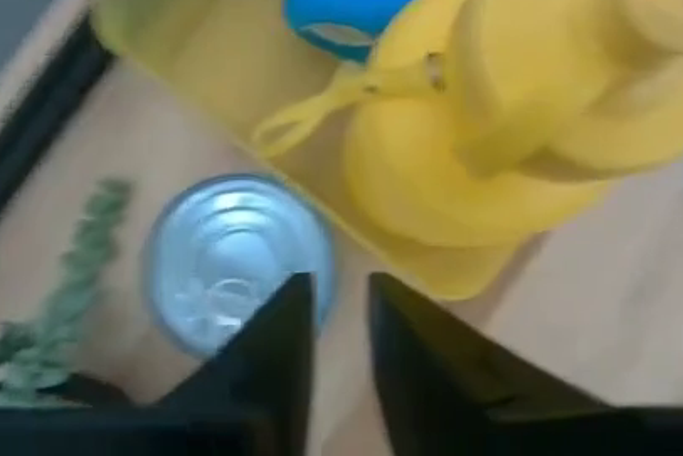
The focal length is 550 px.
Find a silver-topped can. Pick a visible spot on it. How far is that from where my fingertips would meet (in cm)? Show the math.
Where the fingertips would meet: pixel (348, 297), depth ≈ 11.0 cm
Silver-topped can: pixel (236, 259), depth ≈ 23.9 cm
Ahead = object depth - fingertip depth = 23.9 - 11.0 = 12.9 cm
Right of the fingertips ≈ -3.7 cm
Down from the fingertips ≈ 0.6 cm
Distance = sqrt(ahead^2 + right^2 + down^2) = sqrt(12.9^2 + (-3.7)^2 + 0.6^2) = 13.4 cm
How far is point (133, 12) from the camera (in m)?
0.24
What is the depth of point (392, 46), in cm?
13.6
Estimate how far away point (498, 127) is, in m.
0.10
